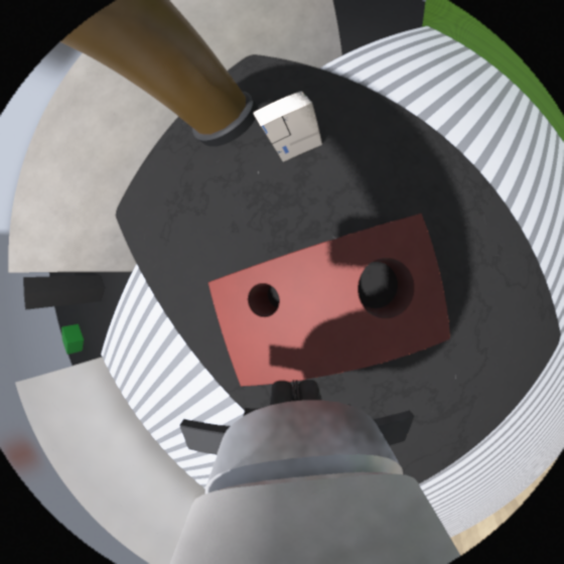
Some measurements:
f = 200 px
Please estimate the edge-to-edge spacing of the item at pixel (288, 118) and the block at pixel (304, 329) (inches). 4
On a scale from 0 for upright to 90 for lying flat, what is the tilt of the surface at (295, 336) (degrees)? 90
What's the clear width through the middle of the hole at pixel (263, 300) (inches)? 1
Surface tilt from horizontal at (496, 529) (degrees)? 90
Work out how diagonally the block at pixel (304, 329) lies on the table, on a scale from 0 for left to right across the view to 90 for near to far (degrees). 17
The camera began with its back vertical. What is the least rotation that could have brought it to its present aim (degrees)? 73
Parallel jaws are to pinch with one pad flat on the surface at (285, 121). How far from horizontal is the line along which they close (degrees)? 0
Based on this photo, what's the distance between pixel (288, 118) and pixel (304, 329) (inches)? 7
